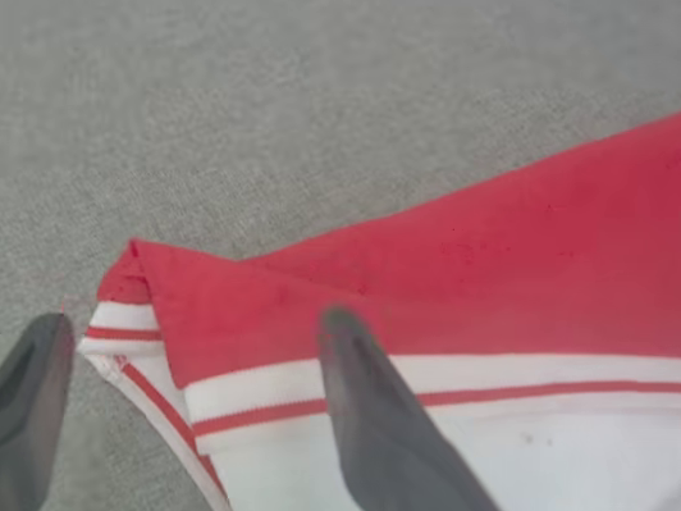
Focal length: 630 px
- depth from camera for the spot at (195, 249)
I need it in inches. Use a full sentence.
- The depth of the spot at (195, 249) is 8.5 in.
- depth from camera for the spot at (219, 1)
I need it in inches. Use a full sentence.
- The depth of the spot at (219, 1) is 11.3 in.
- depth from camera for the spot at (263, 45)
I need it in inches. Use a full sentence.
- The depth of the spot at (263, 45) is 10.8 in.
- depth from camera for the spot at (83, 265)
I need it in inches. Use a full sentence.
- The depth of the spot at (83, 265) is 8.2 in.
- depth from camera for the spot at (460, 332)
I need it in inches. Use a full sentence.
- The depth of the spot at (460, 332) is 8.1 in.
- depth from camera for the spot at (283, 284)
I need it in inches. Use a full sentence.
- The depth of the spot at (283, 284) is 8.0 in.
